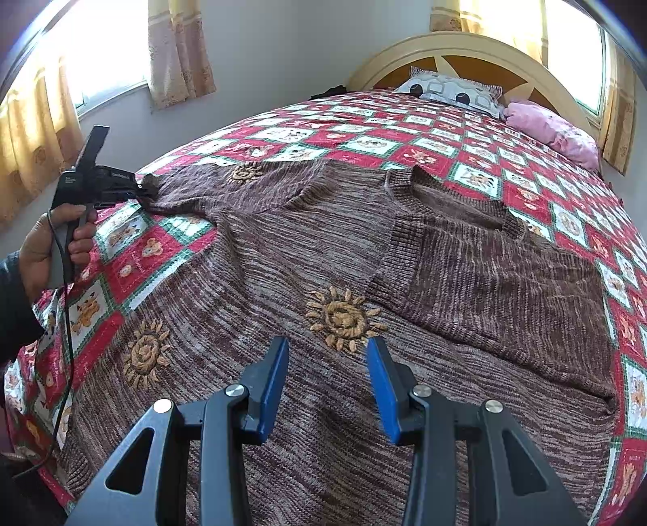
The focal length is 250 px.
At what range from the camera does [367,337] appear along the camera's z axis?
155 mm

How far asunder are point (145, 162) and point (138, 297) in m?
1.383

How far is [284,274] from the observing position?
7.42 inches

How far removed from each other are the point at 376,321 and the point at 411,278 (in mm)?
46

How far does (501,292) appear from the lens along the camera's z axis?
164mm

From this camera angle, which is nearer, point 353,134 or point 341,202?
point 341,202

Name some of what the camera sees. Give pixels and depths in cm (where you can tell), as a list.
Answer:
- sun motif [344,320]: 16.3 cm
- brown knitted sweater [323,259]: 20.6 cm
- patterned pillow [453,92]: 93.1 cm
- cream headboard [477,46]
- pink pillow [554,129]

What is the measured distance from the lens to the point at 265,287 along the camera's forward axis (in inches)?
7.17

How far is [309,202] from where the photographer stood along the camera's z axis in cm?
26.5

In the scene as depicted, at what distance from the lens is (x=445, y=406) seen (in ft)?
0.213

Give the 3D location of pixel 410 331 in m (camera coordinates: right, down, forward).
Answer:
(0.054, 0.035, 0.155)

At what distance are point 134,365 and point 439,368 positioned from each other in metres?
0.213

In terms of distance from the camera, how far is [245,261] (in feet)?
0.661

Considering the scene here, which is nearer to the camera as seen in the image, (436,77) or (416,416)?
(416,416)

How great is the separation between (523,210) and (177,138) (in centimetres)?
162.5

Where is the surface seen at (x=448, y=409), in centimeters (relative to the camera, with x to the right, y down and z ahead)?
(3.7, 4.1, 6.3)

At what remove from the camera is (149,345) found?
0.149 m
